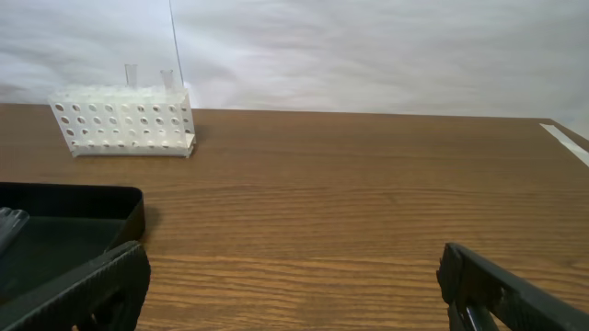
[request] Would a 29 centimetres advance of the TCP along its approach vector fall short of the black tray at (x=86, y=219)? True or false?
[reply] false
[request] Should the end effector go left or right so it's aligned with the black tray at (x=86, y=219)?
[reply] left
